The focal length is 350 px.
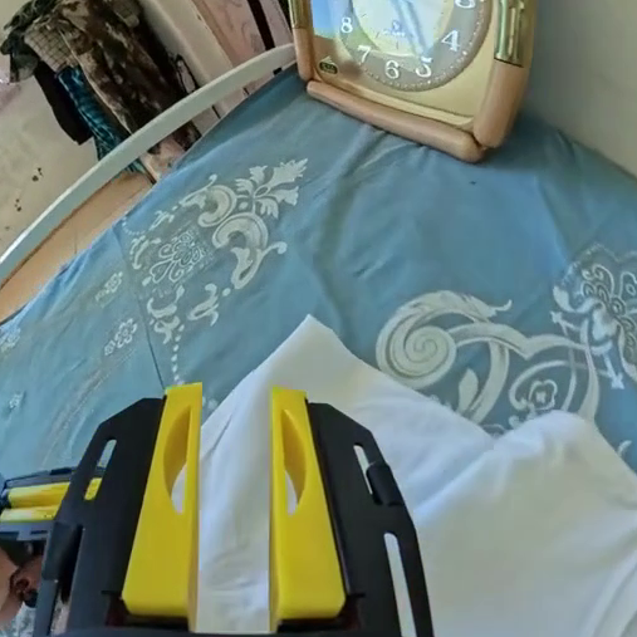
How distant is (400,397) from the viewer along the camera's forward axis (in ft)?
0.812

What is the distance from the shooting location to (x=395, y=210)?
14.26 inches

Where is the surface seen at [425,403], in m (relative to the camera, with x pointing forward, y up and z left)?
(0.241, -0.056, -0.076)

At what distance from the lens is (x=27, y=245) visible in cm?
49.0

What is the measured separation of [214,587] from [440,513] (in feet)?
0.539

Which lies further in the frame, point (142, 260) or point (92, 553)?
point (142, 260)

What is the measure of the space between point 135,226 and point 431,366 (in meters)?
0.491

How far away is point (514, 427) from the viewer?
8.49 inches

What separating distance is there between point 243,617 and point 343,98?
63.9cm

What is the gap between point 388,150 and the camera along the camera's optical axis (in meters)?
0.425

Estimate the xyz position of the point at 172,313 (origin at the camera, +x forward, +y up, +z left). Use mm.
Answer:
(375, 10, 161)

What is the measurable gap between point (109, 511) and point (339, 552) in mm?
51

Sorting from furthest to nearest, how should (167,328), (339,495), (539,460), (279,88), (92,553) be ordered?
(279,88) → (167,328) → (539,460) → (339,495) → (92,553)

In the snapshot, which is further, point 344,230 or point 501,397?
point 344,230

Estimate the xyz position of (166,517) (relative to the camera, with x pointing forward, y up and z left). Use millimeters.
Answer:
(61, -41, 31)

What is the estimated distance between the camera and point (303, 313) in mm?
322

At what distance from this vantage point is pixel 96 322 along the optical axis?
41.6 cm

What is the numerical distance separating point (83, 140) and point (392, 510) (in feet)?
8.638

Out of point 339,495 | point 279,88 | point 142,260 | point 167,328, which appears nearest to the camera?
point 339,495

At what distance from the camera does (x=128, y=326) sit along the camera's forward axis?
38.9cm

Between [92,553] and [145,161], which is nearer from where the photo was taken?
[92,553]

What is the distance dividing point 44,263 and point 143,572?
9.228ft

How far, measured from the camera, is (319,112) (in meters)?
0.534
